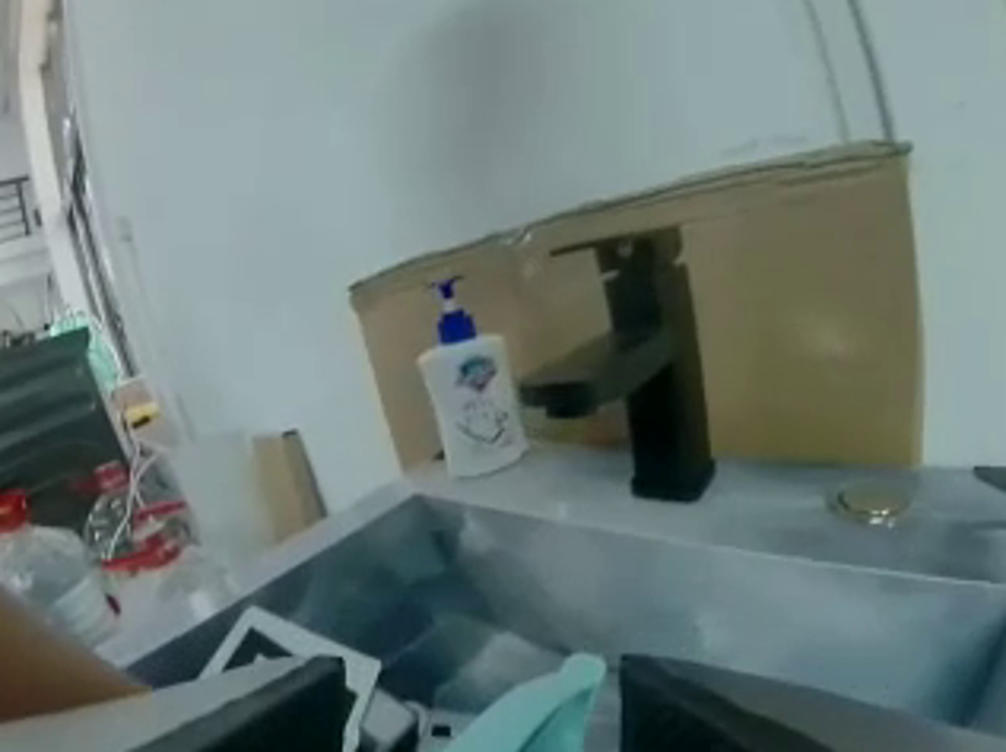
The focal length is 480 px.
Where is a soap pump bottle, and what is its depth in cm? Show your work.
Pixel: (471, 388)
Edge pixels: (425, 388), (505, 366)
Apparent size = √((505 − 425)² + (388 − 366)²) = 83 px
True size ≈ 7.1 cm
Distance from the camera = focal length × true size ÷ apparent size = 480 × 7.1 ÷ 83 = 41.1 cm
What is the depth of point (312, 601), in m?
0.358
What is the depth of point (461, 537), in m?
0.401
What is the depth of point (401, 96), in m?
0.482
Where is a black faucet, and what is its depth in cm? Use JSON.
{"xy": [648, 360], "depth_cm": 23.6}
